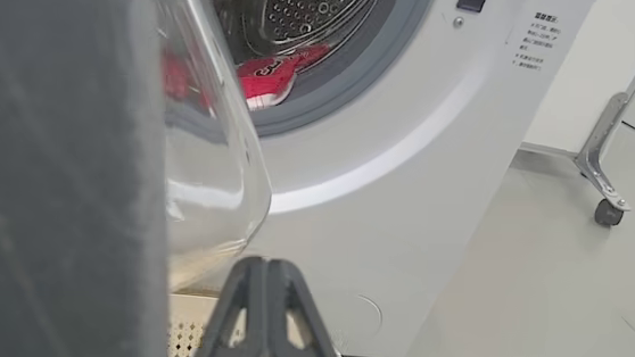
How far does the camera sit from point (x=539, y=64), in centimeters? 50 cm
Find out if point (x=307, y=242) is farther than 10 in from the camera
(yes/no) yes
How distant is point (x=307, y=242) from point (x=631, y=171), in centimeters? 122 cm
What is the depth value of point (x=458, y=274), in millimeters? 925 mm
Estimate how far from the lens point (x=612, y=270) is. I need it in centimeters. 109 cm
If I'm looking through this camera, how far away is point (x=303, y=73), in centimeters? 51 cm
